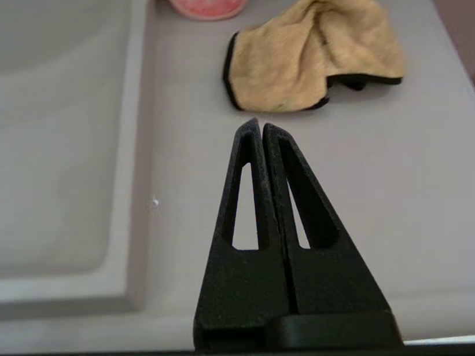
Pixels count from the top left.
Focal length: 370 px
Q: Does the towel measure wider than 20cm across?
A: no
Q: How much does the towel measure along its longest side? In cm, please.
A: approximately 17.4cm
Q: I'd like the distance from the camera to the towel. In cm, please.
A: approximately 36.9cm
